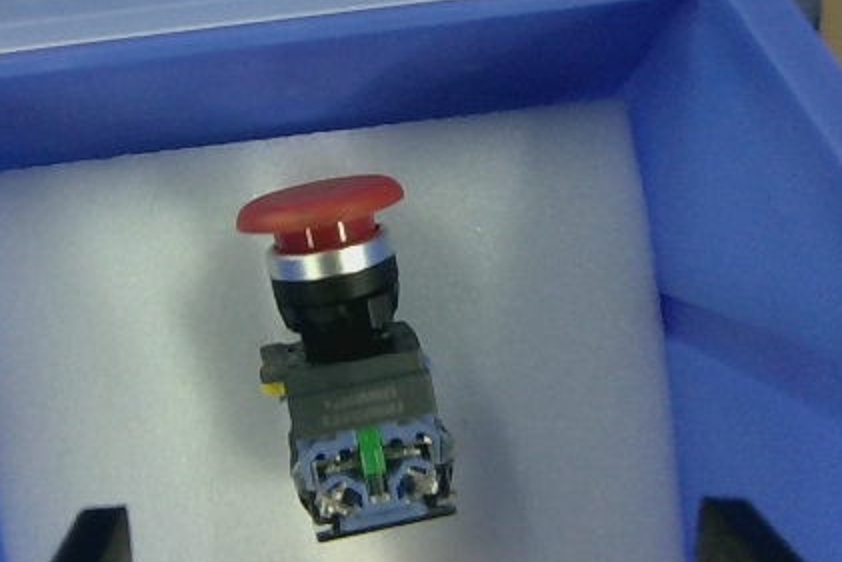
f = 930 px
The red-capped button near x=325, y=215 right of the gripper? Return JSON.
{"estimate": false}
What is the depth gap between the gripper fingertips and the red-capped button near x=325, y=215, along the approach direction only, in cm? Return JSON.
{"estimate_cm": 4.8}
